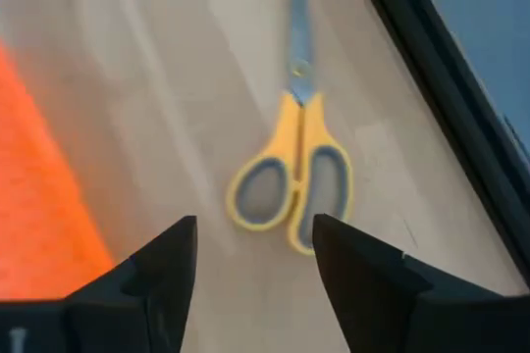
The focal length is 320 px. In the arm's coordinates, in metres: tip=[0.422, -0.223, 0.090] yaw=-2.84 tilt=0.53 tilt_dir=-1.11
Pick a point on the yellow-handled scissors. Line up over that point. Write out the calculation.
Yellow-handled scissors: at (302, 141)
Spot straight below the gripper: (258, 230)
Offset right in the image ≈ 0.029 m
Offset up in the image ≈ 0.055 m
Image right, in the arm's axes = (cos(yaw), sin(yaw)) = (cos(-2.84), sin(-2.84)) = (-0.955, -0.297)
Image up, in the arm's axes = (-sin(yaw), cos(yaw)) = (0.297, -0.955)
Move = offset right * image right + offset up * image up = 0.029 * (-0.955, -0.297) + 0.055 * (0.297, -0.955) = (-0.011, -0.061) m
New position = tip + move = (0.422, -0.223) + (-0.011, -0.061) = (0.411, -0.284) m
Distance to move = sqrt((-0.011)^2 + (-0.061)^2) = 0.062 m
Lined up to begin with (within 0.02 m)? 0.062 >= 0.02, so no
